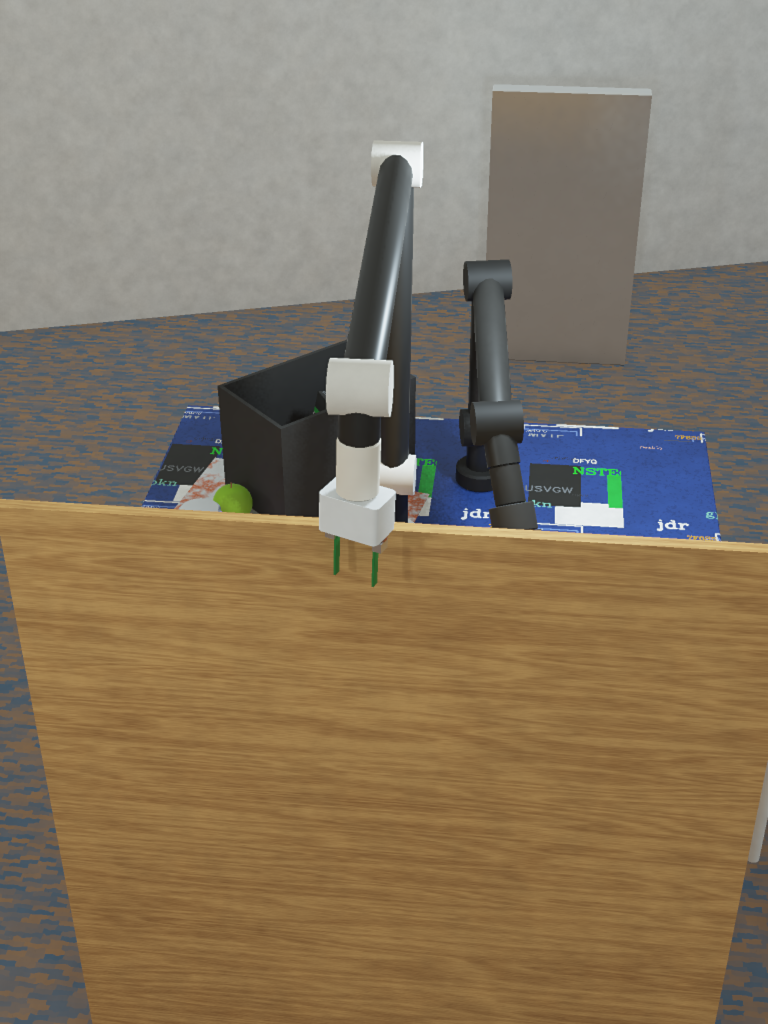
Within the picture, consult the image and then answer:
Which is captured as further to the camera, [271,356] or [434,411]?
[271,356]

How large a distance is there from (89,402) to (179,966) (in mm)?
2616

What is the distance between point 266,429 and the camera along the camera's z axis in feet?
8.054

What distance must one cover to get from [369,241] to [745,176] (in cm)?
380.6

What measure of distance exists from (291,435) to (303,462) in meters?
0.068

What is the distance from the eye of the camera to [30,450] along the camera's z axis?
442.5 centimetres

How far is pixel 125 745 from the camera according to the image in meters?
2.135

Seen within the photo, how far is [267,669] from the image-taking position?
2.019 meters

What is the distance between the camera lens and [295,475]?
2.485 m

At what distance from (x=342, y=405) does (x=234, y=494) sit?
860 mm

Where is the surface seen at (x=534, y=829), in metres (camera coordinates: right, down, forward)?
(0.229, 0.482, 2.137)

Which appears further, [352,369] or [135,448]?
[135,448]

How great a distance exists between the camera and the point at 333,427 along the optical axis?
98.10 inches

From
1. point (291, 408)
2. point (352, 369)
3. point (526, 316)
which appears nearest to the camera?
point (352, 369)

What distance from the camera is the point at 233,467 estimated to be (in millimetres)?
2609

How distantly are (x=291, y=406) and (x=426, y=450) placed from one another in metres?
0.292

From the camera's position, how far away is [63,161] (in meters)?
4.830

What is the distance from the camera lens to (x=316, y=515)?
256.3cm

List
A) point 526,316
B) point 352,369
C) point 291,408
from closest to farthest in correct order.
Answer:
point 352,369, point 291,408, point 526,316

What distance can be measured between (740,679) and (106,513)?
89.4 cm

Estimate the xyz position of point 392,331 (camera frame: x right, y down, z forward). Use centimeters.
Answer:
(1.4, -29.4, 229.0)

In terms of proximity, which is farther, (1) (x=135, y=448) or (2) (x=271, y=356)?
(2) (x=271, y=356)

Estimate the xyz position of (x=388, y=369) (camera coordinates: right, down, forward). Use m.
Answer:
(0.005, -0.172, 1.698)
